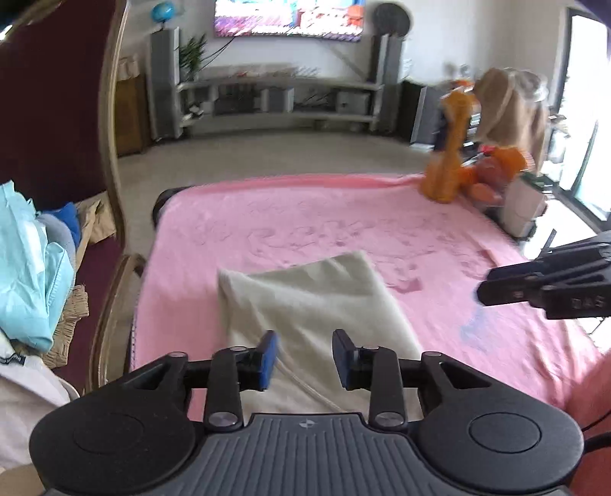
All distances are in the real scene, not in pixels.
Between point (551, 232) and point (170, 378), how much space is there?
35.15 inches

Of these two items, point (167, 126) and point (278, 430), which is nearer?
point (278, 430)

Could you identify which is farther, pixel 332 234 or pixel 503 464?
pixel 332 234

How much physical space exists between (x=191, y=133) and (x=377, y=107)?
150.3cm

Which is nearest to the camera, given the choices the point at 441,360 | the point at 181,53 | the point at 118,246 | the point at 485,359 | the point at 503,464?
the point at 503,464

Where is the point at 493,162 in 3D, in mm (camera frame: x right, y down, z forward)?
(432, -249, 526)

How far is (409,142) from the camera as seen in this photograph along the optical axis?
208.3 centimetres

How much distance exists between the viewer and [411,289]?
352 mm

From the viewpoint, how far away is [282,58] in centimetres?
175.1

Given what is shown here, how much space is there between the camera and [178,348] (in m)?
0.261

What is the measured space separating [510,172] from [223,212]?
631 millimetres

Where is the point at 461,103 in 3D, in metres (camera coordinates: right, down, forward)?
(0.295, -0.317, 0.418)

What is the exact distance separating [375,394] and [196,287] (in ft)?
0.970

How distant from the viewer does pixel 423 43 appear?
5.701ft

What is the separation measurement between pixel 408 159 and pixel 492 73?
901 millimetres

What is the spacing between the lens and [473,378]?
0.074m

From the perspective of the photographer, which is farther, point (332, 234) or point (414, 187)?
point (414, 187)

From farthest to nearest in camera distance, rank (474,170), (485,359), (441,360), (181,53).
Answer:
(181,53) → (474,170) → (485,359) → (441,360)

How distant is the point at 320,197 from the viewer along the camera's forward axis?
50.3 cm

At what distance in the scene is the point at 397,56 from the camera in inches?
67.70

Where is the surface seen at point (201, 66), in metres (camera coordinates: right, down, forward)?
(-0.811, -1.530, 1.628)

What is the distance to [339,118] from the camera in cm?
199.2

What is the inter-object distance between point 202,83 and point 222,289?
2.052m
